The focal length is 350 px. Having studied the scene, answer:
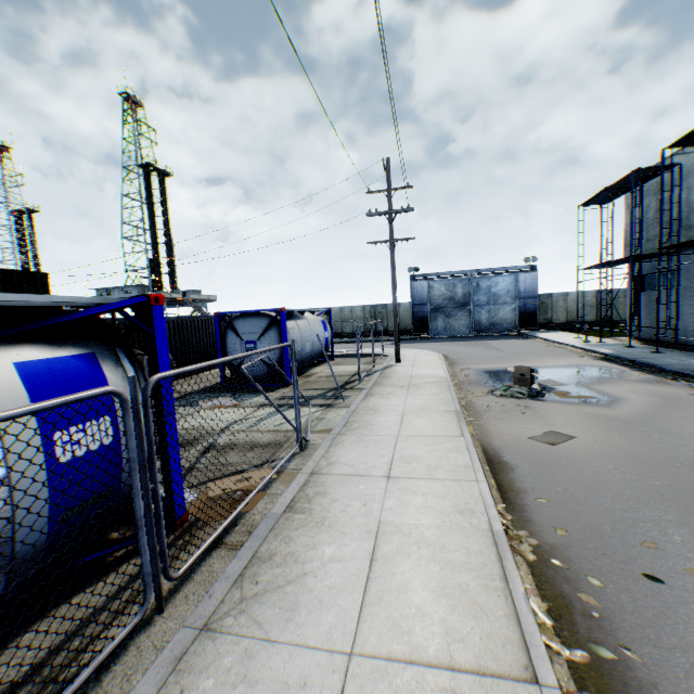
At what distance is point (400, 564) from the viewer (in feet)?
11.9

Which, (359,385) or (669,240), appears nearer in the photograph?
(359,385)

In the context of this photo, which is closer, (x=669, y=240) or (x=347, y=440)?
(x=347, y=440)

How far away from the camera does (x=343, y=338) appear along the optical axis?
36.8 metres

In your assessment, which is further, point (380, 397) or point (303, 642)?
point (380, 397)

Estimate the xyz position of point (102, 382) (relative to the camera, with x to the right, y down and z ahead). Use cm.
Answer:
(-256, 37, 363)

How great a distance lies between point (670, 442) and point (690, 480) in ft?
5.65

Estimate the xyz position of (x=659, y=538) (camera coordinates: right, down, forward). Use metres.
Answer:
(3.68, 2.25, 4.08)

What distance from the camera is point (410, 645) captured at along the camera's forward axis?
2.75 meters

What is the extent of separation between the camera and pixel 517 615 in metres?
2.96

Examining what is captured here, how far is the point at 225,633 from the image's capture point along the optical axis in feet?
9.70

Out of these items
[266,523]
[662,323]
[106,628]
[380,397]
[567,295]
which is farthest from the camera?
[567,295]

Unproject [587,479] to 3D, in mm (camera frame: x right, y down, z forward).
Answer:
(3810, 2107, 5504)

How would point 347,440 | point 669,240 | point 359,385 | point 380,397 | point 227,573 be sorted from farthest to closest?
point 669,240
point 359,385
point 380,397
point 347,440
point 227,573

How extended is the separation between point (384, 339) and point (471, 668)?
101 feet

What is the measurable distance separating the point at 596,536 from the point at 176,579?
4.75 metres

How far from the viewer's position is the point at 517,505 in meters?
4.91

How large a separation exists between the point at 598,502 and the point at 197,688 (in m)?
5.18

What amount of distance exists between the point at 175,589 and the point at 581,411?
9.46 m

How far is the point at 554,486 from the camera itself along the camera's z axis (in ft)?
17.6

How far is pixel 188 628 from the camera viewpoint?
9.93 ft

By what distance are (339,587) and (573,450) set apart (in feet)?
17.9

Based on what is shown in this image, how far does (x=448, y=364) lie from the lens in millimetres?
17328
